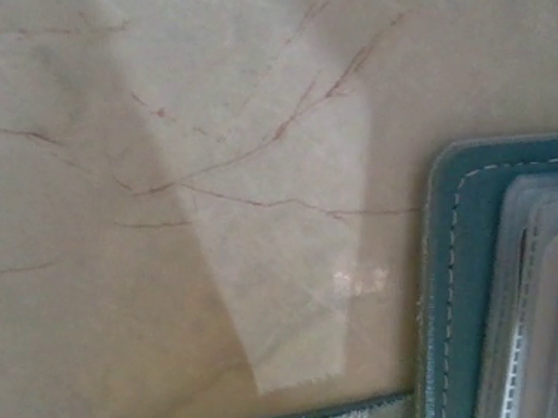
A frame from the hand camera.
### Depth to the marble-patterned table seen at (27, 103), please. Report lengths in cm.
About 7 cm from the camera.

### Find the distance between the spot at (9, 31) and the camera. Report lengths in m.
Looks like 0.06 m.

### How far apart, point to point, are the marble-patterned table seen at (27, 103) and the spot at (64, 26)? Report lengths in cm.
Estimated: 1 cm.

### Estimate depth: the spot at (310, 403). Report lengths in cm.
About 9 cm.

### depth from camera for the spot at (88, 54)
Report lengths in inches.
Somewhere near 3 in.

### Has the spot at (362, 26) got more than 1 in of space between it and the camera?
yes

